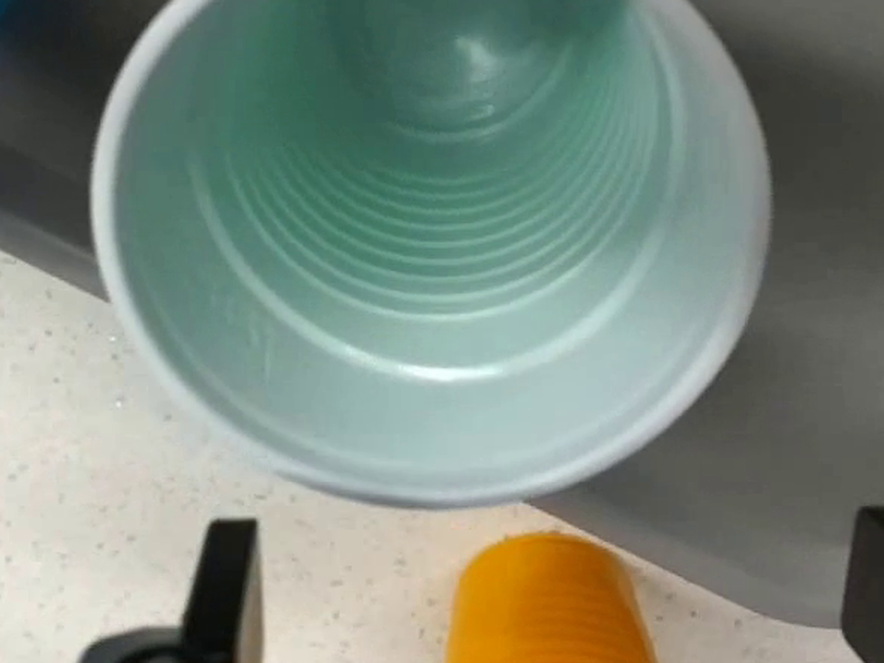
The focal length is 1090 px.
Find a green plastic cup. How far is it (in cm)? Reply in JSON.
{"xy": [436, 181], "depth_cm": 24.0}
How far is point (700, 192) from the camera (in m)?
0.16
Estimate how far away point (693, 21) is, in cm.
12.6
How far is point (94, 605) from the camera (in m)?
0.38
